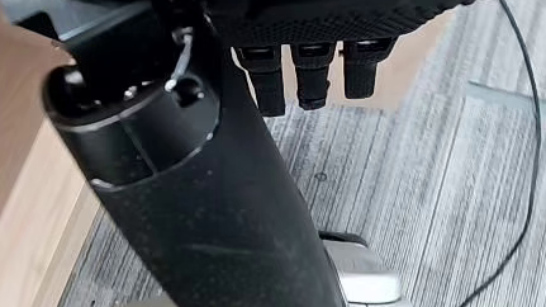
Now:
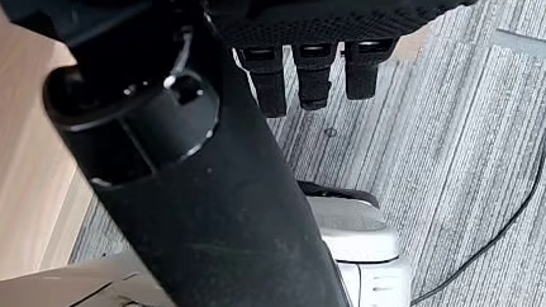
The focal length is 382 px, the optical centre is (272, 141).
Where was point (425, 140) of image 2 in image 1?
[410, 184]
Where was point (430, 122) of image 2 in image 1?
[413, 167]
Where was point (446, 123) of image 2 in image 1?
[429, 168]
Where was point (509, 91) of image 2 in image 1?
[484, 138]
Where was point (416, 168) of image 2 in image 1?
[402, 211]
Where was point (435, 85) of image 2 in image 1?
[416, 133]
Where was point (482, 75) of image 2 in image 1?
[458, 123]
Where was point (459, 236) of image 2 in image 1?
[446, 278]
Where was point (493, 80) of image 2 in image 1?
[469, 128]
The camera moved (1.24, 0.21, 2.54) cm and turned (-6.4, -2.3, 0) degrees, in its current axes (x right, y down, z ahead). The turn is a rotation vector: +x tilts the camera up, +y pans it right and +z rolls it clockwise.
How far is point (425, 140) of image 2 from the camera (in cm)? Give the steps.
In image 1: (410, 184)
Lens distortion: small
With the camera's turn undone = (410, 184) rotated by (6.4, 2.3, 0) degrees = (427, 141)
Parallax in x = 427 − 425 = 2 px, too small to triangulate
Depth by eye ≈ 58.7 cm
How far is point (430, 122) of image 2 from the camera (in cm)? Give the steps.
In image 1: (413, 167)
Lens distortion: small
With the camera's turn undone = (413, 167) rotated by (6.4, 2.3, 0) degrees = (430, 124)
Parallax in y = 124 − 122 = 2 px, too small to triangulate
Depth by eye ≈ 58.6 cm
